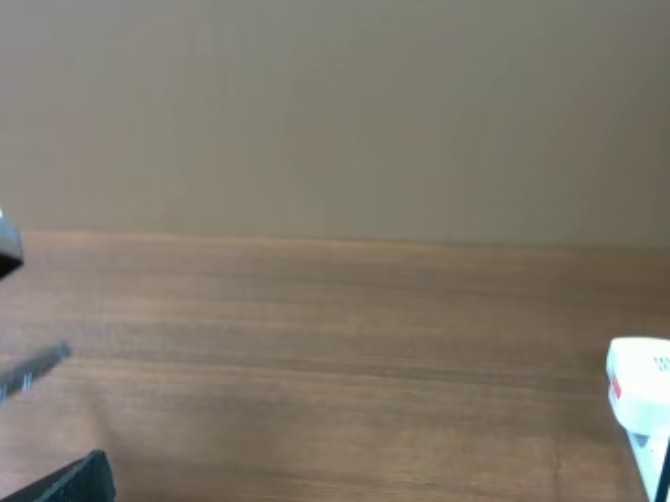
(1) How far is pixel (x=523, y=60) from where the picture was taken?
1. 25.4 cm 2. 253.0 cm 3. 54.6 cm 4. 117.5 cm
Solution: 3
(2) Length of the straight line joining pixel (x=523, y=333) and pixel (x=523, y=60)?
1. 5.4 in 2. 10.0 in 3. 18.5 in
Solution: 2
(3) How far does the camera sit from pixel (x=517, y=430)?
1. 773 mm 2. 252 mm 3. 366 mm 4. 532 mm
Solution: 3
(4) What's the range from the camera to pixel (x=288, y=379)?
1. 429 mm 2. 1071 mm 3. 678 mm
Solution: 1
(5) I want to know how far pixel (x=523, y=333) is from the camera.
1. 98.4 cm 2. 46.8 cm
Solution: 2
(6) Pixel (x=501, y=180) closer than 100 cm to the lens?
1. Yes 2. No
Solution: 1
